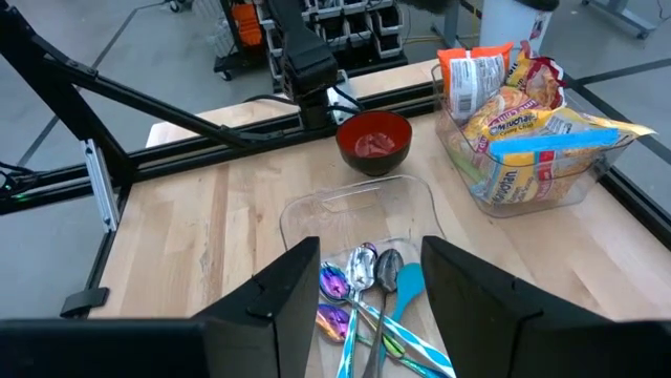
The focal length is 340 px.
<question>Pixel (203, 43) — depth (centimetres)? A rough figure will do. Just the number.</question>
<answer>302</answer>
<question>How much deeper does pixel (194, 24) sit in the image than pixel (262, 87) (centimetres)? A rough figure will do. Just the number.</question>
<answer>105</answer>
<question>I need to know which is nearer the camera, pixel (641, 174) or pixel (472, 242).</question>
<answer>pixel (472, 242)</answer>
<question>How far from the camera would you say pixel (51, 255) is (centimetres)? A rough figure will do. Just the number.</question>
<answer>165</answer>
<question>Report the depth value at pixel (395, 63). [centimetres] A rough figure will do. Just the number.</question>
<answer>216</answer>
